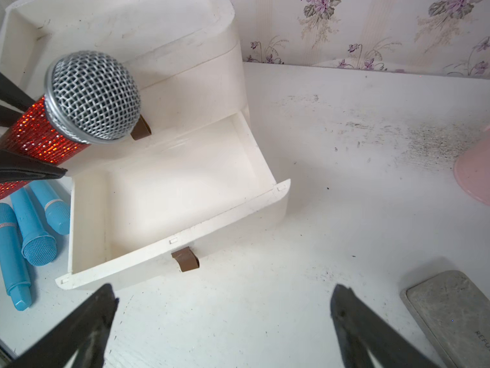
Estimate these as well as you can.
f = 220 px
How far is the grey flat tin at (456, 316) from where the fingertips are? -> 12.1 inches
